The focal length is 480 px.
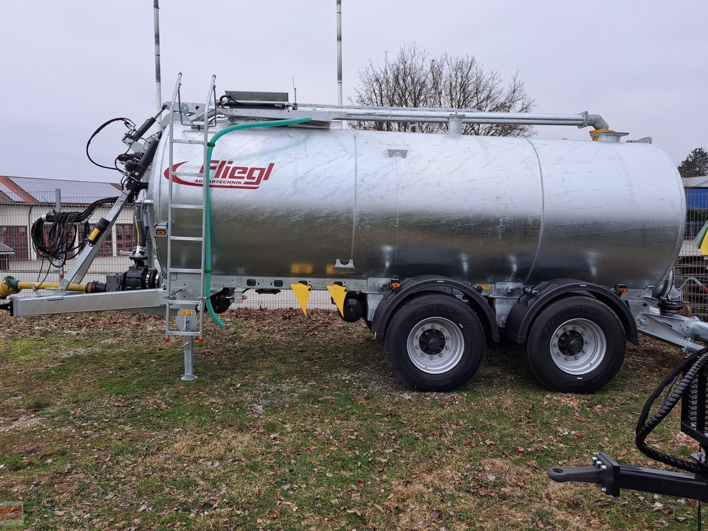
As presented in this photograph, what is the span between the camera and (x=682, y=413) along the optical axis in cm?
285

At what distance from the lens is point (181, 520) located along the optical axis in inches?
126

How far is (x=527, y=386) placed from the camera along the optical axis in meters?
5.93

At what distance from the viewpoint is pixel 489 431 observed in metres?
4.63

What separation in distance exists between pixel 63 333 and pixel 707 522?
9.26 metres

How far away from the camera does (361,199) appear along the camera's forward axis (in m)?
5.41

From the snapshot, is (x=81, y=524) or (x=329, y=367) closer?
(x=81, y=524)

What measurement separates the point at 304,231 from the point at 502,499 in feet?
10.6

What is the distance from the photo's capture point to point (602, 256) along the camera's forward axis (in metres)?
5.72

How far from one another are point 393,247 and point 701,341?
3.92m

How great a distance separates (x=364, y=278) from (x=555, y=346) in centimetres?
232

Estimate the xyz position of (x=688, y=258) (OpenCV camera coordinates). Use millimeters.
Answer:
(5986, -128, 8805)

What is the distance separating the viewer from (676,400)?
8.50ft

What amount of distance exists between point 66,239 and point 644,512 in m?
6.84

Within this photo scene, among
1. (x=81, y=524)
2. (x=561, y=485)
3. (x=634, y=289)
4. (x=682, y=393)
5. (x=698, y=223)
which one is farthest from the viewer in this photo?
(x=698, y=223)

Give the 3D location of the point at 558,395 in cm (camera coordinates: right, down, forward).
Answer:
(233, 148, 558)

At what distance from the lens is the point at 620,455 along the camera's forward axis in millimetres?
4199

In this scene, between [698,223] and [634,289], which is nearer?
[634,289]

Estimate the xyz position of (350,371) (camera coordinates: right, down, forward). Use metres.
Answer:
(-0.05, 1.42, 6.47)

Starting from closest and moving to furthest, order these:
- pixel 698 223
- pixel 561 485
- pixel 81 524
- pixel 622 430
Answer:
pixel 81 524 → pixel 561 485 → pixel 622 430 → pixel 698 223

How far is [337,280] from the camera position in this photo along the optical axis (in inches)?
229

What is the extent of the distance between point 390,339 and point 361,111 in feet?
9.24

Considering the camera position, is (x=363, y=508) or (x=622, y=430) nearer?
(x=363, y=508)
